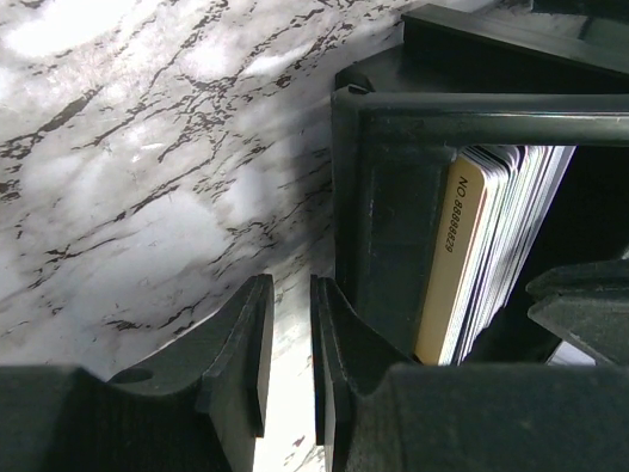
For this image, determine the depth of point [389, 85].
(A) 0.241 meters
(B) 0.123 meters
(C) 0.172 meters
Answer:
B
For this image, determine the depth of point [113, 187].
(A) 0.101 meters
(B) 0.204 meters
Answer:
A
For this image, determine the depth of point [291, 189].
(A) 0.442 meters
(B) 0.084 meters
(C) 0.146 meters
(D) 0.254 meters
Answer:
C
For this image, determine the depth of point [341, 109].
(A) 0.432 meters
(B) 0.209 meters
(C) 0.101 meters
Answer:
C
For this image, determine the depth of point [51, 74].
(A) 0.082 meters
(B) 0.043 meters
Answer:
A
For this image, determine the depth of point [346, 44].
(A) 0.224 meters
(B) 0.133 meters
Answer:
B
